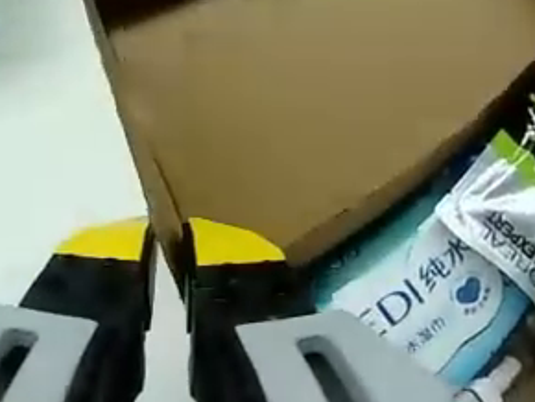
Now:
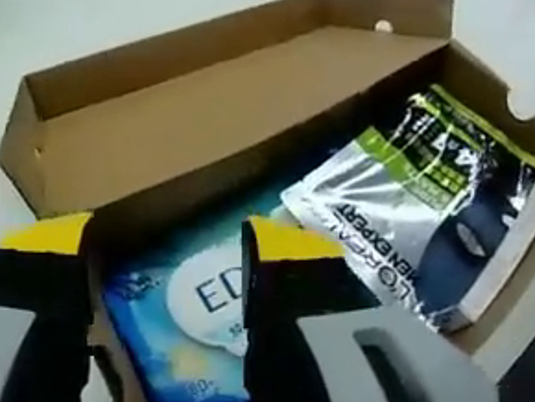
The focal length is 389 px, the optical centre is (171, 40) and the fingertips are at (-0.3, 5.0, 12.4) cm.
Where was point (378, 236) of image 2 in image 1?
[524, 240]
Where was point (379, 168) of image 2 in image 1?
[512, 171]
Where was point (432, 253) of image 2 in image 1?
out of view
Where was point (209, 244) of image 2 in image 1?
[371, 264]
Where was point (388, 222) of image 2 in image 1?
[531, 225]
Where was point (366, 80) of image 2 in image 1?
[499, 86]
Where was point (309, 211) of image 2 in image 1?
[459, 221]
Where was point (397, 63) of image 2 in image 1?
[521, 65]
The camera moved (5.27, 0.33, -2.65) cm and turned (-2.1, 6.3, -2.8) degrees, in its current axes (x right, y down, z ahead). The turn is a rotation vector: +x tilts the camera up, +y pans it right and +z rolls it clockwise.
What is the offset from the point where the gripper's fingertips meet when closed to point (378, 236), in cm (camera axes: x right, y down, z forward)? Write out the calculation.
Match in image 1: (524, 240)
Lens distortion: too large to triangulate
Depth by eye ≈ 16.2 cm
Right of the camera ≈ 10.7 cm
Down from the camera ≈ 10.2 cm
Offset = (right, down, depth) - fingertips = (10.7, 10.2, 16.2) - (-0.3, 5.0, 12.4) = (11.0, 5.2, 3.8) cm
Would closing now pinch that exact spot? no
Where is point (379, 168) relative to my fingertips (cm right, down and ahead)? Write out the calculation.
Match in image 1: (512, 171)
Lens distortion: too large to triangulate
Depth by eye ≈ 19.5 cm
Right of the camera ≈ 12.1 cm
Down from the camera ≈ 7.5 cm
Offset = (right, down, depth) - fingertips = (12.1, 7.5, 19.5) - (-0.3, 5.0, 12.4) = (12.4, 2.5, 7.1) cm
Would closing now pinch that exact spot? no
